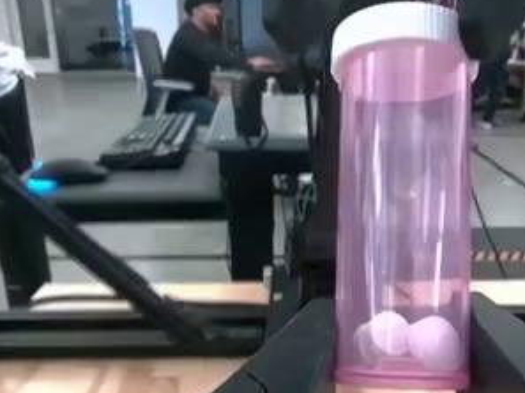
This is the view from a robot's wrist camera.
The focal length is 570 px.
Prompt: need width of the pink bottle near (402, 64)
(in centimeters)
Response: Approximately 2.2 cm

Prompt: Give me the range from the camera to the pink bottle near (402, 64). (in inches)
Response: Approximately 3.7 in

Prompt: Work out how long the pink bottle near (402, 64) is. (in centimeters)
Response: Approximately 6.3 cm

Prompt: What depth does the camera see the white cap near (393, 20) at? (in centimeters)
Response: Approximately 9.5 cm

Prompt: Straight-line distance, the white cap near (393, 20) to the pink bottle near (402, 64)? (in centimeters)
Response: Approximately 0.8 cm

